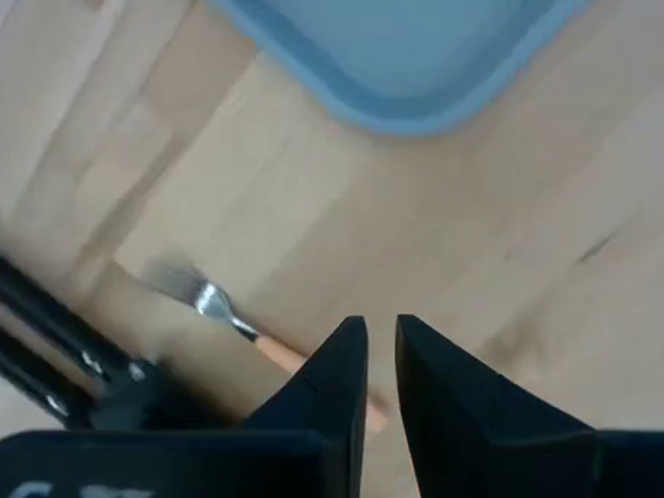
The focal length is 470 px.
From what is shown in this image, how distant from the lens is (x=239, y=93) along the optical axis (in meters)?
0.294

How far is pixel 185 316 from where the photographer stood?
33.9 centimetres

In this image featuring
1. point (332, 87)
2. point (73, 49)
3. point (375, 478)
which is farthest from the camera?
point (375, 478)

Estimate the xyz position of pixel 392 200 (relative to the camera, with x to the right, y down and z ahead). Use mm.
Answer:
(39, -31, 300)

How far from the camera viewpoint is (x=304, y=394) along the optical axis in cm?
6.7

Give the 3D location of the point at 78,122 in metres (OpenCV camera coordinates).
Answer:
(-0.169, -0.084, 0.311)

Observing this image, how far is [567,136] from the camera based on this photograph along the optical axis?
0.909ft

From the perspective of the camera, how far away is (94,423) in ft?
1.119

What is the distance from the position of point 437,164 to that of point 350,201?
59 millimetres

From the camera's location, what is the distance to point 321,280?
32.0cm

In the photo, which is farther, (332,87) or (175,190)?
(175,190)

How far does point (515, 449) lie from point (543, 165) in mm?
267

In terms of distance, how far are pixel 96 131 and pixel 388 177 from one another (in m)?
0.196

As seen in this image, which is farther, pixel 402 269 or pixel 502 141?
pixel 402 269

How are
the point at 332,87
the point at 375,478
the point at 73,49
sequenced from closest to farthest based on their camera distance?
the point at 332,87, the point at 73,49, the point at 375,478

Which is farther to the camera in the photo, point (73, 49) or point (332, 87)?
point (73, 49)

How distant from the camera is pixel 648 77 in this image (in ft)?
0.865

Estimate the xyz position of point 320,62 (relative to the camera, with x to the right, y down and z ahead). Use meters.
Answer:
(-0.007, -0.107, 0.272)

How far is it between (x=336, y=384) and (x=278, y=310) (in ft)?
0.865

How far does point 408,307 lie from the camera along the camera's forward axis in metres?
0.318

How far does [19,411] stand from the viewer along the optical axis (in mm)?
368

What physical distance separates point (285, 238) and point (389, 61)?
128 mm

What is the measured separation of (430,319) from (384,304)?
0.033 metres
